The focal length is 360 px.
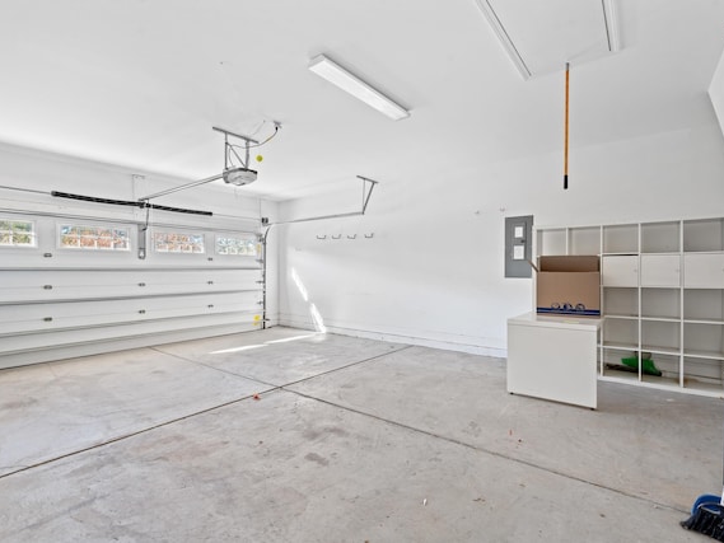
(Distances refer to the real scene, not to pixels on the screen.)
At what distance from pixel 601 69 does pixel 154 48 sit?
3258 millimetres

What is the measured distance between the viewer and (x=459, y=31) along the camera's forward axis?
2.29 metres

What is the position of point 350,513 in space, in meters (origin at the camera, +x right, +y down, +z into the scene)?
(-0.06, 1.23, 1.83)

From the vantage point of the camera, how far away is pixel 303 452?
2441 mm

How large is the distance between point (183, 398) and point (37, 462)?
3.92ft

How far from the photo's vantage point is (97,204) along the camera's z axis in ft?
17.3

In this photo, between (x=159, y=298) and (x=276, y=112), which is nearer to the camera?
(x=276, y=112)

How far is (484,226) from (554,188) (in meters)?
0.99

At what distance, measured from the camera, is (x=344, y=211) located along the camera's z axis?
6.78m

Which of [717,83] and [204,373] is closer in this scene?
[717,83]

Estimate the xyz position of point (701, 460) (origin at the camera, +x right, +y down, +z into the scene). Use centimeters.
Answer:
(218, 122, 228)

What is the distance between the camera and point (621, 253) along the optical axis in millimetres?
3769

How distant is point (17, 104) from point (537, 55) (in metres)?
4.48

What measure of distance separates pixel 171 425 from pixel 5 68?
9.84 ft

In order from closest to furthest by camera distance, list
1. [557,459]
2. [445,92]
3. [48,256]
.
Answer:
1. [557,459]
2. [445,92]
3. [48,256]

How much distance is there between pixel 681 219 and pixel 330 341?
16.0 ft

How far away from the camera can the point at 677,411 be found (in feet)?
10.1

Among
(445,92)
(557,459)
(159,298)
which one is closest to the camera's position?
(557,459)

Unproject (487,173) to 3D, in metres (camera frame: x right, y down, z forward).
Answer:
(1.80, -1.40, 5.11)

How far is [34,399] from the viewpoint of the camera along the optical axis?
3.43 metres

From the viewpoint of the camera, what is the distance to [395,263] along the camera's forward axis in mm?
6093

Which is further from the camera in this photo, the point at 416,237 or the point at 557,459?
the point at 416,237

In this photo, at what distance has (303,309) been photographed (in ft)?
24.5
